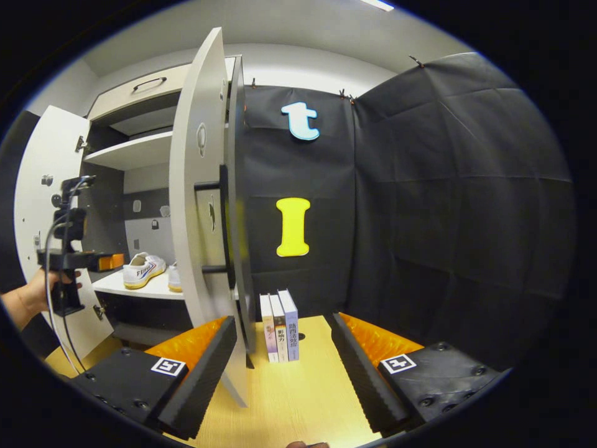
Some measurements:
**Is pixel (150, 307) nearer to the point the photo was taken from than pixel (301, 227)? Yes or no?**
yes

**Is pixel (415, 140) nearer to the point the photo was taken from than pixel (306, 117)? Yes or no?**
yes

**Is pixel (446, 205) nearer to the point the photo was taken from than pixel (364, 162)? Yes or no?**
yes

